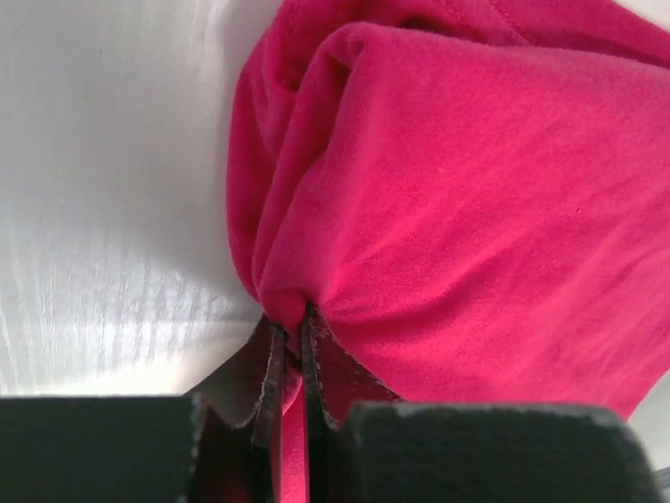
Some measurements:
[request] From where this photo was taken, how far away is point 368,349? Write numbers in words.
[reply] One hundred sixty-two millimetres
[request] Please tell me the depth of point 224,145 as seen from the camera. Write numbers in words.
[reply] One hundred fifteen millimetres
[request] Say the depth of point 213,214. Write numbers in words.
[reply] One hundred twenty-five millimetres
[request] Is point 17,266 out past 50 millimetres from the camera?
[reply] Yes
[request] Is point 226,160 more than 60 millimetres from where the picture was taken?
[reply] Yes
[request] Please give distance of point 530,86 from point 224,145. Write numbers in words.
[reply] Eighty-three millimetres
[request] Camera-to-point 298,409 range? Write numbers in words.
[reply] One hundred fourteen millimetres
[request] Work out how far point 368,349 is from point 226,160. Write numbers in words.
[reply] Eighty-two millimetres
